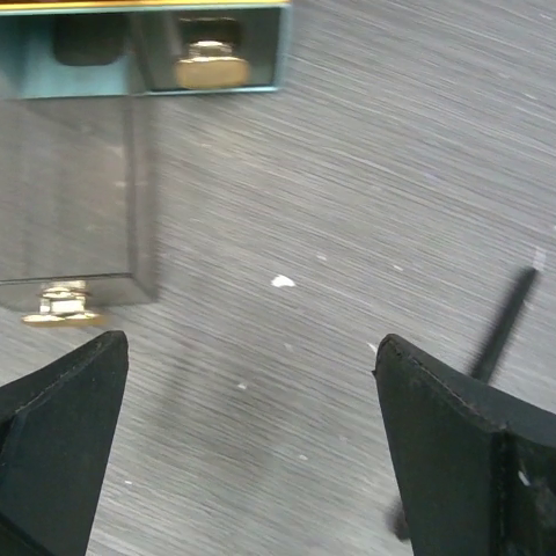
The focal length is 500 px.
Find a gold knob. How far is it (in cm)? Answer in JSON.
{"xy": [211, 70], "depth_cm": 27.2}
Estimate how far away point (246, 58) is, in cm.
28.0
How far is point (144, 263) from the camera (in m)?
0.288
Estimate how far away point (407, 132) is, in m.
0.312
